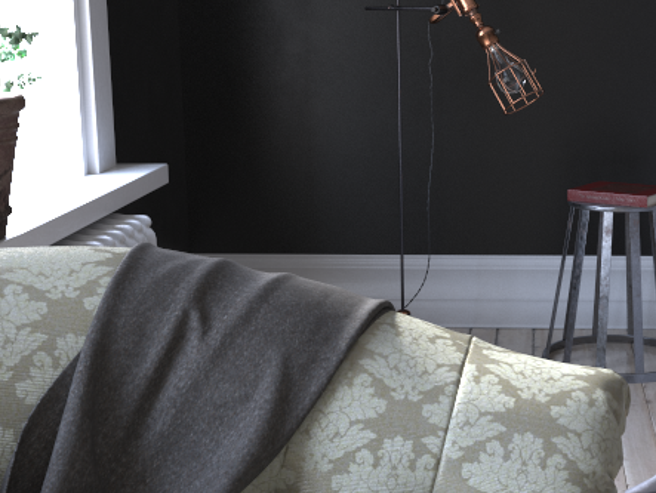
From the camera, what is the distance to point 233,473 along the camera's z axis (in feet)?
5.69

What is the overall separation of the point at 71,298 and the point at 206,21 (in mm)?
4163

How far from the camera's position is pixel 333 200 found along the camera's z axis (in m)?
5.91

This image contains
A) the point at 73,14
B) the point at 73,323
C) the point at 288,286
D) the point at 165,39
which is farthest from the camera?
the point at 165,39

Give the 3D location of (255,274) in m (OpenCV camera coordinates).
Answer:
(-0.11, 0.04, 1.96)

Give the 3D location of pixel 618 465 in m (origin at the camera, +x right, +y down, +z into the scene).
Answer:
(0.41, 0.31, 1.82)

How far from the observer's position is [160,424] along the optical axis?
5.84 feet

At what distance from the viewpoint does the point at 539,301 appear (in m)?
5.82

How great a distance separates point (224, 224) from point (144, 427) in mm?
4240

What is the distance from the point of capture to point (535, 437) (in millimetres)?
1784

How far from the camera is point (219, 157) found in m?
5.95

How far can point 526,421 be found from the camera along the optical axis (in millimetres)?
1798

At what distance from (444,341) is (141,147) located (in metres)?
3.55

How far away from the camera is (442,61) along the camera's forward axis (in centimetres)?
571

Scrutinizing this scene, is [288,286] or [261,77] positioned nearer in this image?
[288,286]

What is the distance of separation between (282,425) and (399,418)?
0.16 m

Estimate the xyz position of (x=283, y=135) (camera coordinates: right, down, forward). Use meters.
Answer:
(-0.19, -0.49, 5.88)

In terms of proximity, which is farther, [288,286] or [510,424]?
[288,286]

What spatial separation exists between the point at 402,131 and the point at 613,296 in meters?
1.20

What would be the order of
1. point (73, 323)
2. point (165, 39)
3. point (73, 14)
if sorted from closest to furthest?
point (73, 323) < point (73, 14) < point (165, 39)

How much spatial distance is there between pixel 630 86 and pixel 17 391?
433cm

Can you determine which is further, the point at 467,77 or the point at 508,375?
the point at 467,77

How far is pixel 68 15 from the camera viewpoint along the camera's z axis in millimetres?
4250
